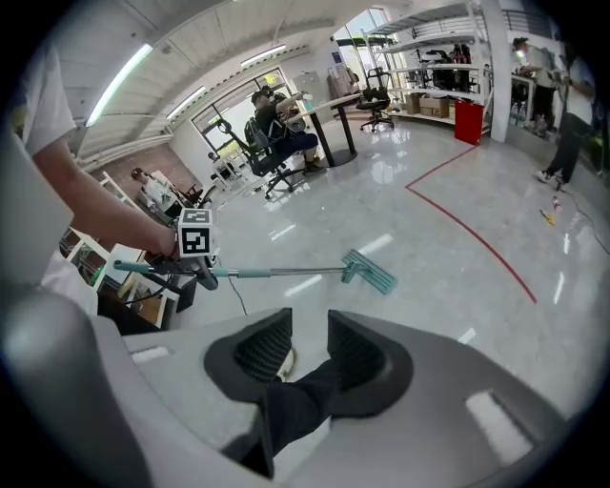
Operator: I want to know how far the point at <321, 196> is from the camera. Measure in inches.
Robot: 52.6 in from the camera.
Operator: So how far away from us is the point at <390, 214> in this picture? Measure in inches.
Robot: It's 35.8 in away.
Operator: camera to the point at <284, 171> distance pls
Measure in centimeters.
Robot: Close to 178.3 cm.
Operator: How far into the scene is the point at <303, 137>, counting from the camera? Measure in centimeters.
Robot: 135.0 cm.
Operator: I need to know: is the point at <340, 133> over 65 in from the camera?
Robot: yes
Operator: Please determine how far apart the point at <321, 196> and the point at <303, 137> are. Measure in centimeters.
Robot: It's about 71.4 cm.
